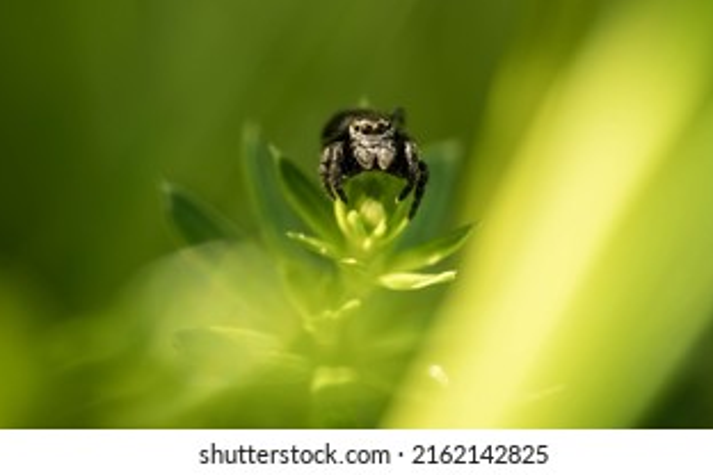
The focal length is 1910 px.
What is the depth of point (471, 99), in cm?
10.0
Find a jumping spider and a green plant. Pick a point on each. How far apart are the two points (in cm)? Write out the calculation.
Jumping spider: pixel (371, 151), depth ≈ 8.8 cm
Green plant: pixel (311, 293), depth ≈ 8.7 cm
Gap across the image ≈ 0.7 cm
Depth gap = 8.8 − 8.7 = 0.1 cm
Distance = √(gap across the image² + depth gap²) = √(0.7² + 0.1²) = 0.7 cm
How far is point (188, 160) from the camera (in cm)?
10.1
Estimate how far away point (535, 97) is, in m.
0.095
